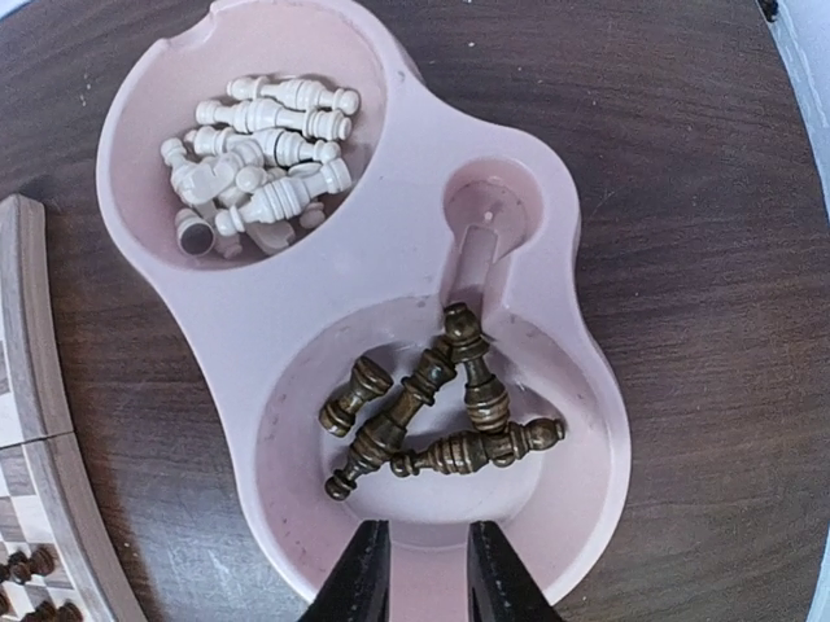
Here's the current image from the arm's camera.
Question: Is the pink double bowl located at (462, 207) positioned less than 5.4in from the arm's fingertips?
(1) Yes
(2) No
Answer: 1

